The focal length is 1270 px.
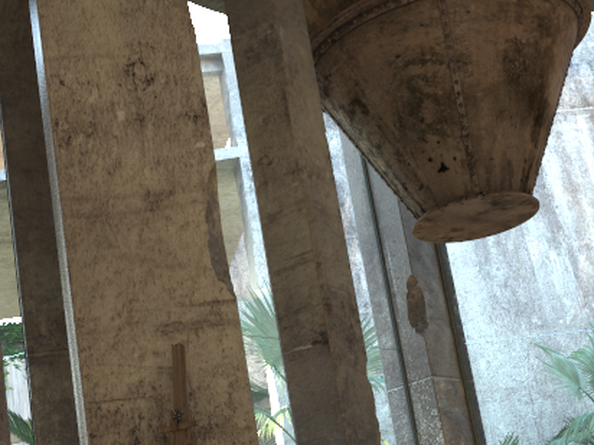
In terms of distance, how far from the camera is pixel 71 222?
4825 millimetres

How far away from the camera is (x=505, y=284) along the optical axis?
50.3 meters

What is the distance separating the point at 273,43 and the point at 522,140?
2.11 metres

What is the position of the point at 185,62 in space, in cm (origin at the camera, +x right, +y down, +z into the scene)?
(-45, -64, 516)

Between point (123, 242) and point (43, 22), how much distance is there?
0.99 meters

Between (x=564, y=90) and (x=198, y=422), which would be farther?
(x=564, y=90)

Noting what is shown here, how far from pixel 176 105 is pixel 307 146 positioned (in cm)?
177

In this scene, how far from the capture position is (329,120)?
51.0 metres

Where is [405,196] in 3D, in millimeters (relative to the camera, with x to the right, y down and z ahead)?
(704, -160, 8492)

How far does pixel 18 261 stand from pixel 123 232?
3759 mm

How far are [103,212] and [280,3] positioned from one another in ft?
8.34

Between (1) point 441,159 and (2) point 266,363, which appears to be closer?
(1) point 441,159

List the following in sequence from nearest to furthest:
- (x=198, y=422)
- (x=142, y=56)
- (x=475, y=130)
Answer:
(x=198, y=422) < (x=142, y=56) < (x=475, y=130)

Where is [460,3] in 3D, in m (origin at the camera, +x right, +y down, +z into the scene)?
(0.99, -1.33, 8.08)

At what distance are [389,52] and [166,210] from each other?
11.8ft

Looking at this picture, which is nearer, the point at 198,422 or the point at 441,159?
the point at 198,422

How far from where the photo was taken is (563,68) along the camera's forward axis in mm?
8597

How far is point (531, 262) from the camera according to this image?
173ft

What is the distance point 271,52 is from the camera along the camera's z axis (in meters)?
6.92

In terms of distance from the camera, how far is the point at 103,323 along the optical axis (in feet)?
15.4

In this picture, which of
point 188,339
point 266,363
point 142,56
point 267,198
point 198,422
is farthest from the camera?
point 266,363

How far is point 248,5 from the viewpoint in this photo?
23.2ft

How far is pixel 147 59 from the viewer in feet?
16.8
